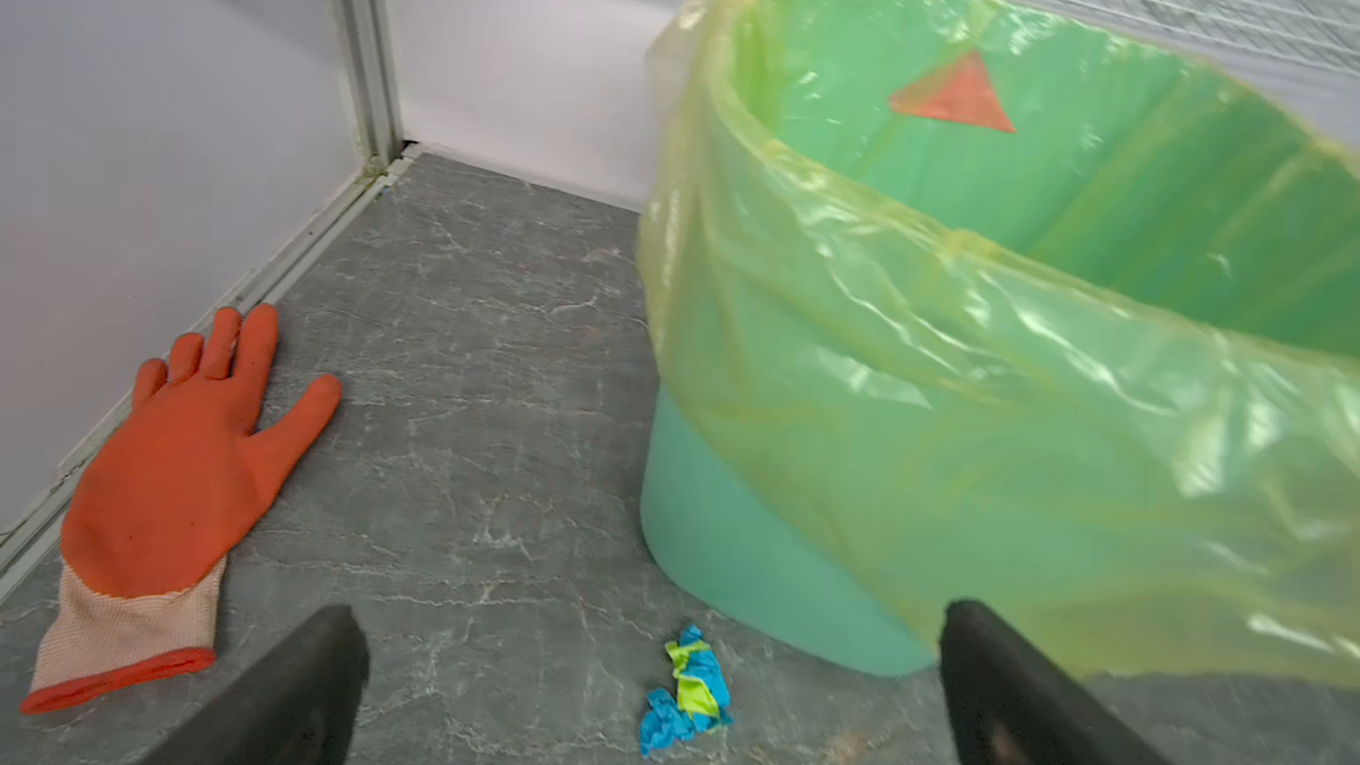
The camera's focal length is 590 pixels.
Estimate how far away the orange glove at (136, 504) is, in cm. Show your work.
Actual span ≈ 9.0 cm
Edges: (81, 477), (231, 550)
Span in the image = sqrt((231 - 81)^2 + (550 - 477)^2) = 167 px
Depth = focal length * actual span / span in the image = 590 * 9.0 / 167 = 31.8 cm
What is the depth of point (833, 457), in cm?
17.9
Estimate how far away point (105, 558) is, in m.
0.294
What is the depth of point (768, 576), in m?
0.266
